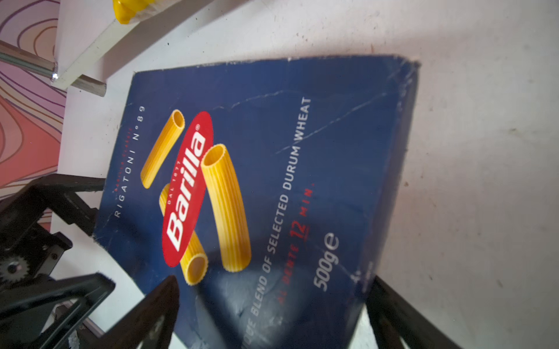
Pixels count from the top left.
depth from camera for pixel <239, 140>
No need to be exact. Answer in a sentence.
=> From where the picture was taken, pixel <239, 140> is about 0.10 m away.
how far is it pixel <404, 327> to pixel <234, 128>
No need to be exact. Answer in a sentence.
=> Pixel <404, 327> and pixel <234, 128> are 0.10 m apart.
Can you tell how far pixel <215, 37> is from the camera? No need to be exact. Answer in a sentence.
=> Pixel <215, 37> has a depth from the camera of 0.22 m.
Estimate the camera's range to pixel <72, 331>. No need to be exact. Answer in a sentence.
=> From the lens, pixel <72, 331> is about 0.11 m away.
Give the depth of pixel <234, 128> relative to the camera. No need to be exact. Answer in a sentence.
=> The z-distance from the camera to pixel <234, 128> is 0.10 m.
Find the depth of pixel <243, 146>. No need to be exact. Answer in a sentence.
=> Pixel <243, 146> sits 0.10 m from the camera.
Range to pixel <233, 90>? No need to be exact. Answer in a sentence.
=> Looking through the camera, pixel <233, 90> is about 0.10 m away.
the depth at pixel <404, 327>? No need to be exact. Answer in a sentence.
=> The photo places pixel <404, 327> at a depth of 0.07 m.
